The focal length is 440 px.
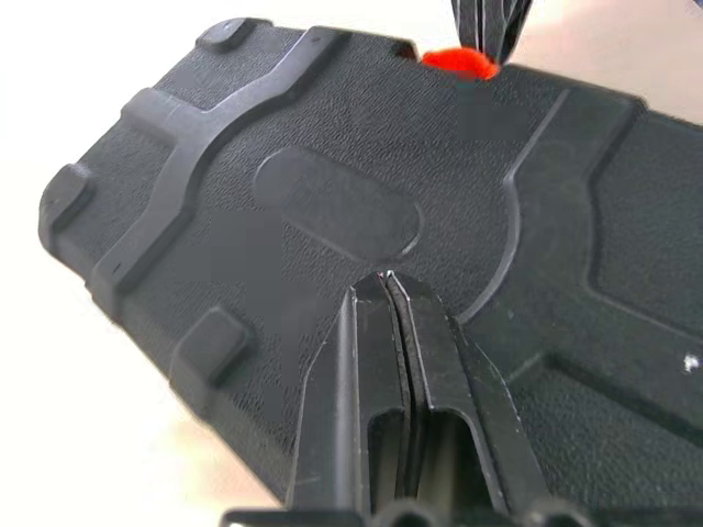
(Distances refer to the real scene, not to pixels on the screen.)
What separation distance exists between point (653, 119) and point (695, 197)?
26mm

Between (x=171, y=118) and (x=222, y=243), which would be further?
(x=171, y=118)

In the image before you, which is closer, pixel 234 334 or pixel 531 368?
pixel 531 368

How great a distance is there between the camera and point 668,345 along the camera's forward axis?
8.7 cm

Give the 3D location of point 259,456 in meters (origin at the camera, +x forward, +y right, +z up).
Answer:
(0.105, -0.022, -0.046)

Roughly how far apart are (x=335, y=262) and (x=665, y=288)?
0.077m

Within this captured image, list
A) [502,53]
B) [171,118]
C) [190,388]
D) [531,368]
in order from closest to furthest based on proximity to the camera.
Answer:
1. [531,368]
2. [190,388]
3. [502,53]
4. [171,118]

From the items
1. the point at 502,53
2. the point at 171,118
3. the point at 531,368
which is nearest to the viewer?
the point at 531,368

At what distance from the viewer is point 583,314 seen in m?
0.094

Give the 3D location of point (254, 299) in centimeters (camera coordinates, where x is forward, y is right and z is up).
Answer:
(13.2, -3.0, -1.0)

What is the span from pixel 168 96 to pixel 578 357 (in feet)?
0.574

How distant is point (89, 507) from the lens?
0.160 m

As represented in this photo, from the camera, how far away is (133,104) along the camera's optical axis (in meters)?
0.181

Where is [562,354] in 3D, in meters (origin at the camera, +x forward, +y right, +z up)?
(0.091, 0.045, -0.019)

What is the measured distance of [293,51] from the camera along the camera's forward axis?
16.4cm

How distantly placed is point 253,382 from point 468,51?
0.398ft

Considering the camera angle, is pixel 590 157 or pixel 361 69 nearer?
pixel 590 157

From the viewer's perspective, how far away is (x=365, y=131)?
137 mm

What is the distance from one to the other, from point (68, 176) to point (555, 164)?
0.577ft

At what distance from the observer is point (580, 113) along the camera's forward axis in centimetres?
11.8

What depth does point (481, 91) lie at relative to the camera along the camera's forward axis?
131 millimetres

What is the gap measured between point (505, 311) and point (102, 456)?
0.162 m

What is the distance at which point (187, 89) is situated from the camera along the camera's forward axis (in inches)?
6.98
